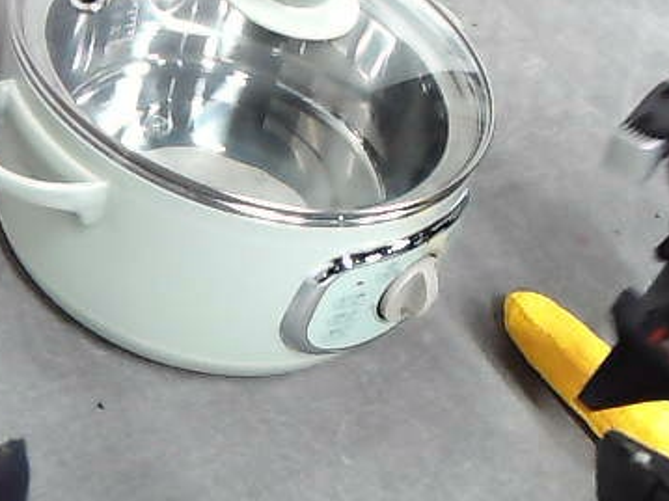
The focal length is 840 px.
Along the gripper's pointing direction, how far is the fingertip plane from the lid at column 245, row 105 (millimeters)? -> 405mm
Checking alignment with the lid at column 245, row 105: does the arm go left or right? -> Left
